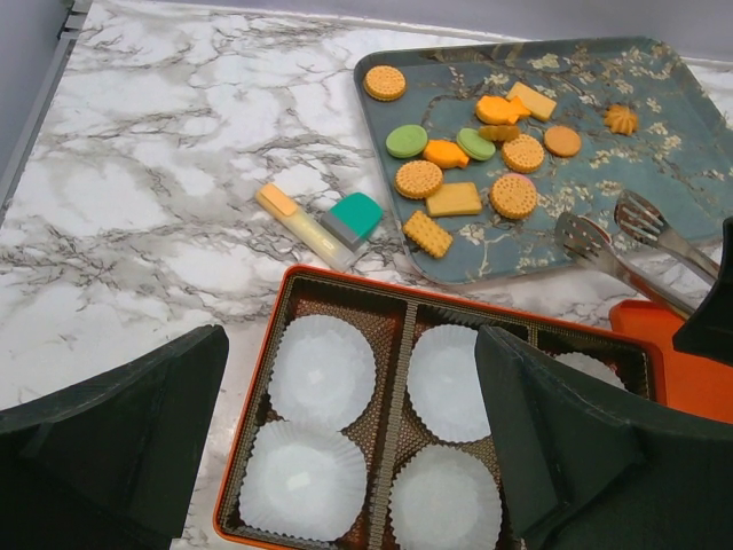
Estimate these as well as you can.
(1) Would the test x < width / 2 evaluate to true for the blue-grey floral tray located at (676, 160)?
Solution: no
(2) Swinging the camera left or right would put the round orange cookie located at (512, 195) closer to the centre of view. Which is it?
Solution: right
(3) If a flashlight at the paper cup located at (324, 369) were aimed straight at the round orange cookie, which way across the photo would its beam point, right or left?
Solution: right
